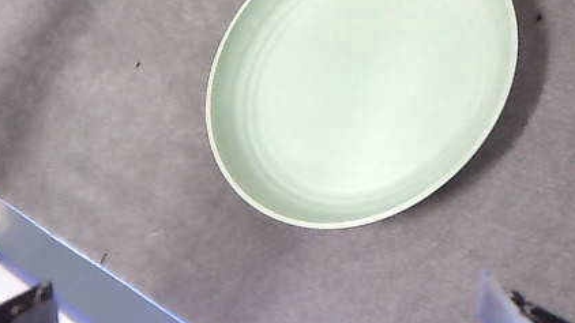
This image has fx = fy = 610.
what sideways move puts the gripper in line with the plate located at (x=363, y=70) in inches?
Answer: Approximately 2.2 inches to the right.
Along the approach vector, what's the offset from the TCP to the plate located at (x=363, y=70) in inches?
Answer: Close to 10.6 inches.
